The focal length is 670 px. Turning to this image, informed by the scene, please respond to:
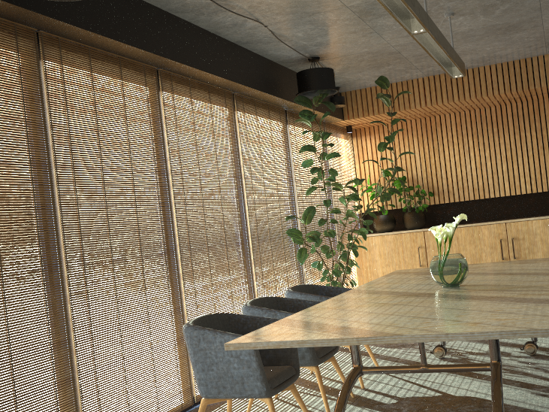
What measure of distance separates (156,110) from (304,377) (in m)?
2.98

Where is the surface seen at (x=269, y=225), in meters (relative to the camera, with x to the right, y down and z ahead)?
(-0.06, 0.24, 7.88)

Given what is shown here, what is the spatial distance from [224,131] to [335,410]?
4015mm

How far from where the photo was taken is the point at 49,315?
178 inches

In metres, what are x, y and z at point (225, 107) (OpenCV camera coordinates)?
(-0.52, -1.06, 7.23)

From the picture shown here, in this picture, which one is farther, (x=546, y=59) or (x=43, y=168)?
(x=546, y=59)

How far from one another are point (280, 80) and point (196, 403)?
396 centimetres

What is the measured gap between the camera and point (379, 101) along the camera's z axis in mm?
9988

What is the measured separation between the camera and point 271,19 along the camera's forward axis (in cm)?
638

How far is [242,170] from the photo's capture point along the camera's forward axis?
7.43 m

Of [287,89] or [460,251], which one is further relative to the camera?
[460,251]

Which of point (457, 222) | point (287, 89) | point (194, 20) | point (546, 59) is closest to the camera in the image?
point (457, 222)

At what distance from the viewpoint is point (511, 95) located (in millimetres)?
9524

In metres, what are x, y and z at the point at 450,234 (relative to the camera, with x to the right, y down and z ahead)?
(1.33, 0.22, 4.97)

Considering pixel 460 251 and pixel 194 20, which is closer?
pixel 194 20

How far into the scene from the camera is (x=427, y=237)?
1024cm

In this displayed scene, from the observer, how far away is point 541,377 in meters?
5.56

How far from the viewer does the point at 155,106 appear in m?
6.01

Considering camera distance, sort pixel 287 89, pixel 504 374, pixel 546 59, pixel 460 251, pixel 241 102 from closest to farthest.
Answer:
1. pixel 504 374
2. pixel 241 102
3. pixel 287 89
4. pixel 546 59
5. pixel 460 251

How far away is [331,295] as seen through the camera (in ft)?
21.8

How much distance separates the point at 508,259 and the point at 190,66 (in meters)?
5.93

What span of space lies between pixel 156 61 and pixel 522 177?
6601 mm

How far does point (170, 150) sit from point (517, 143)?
6308mm
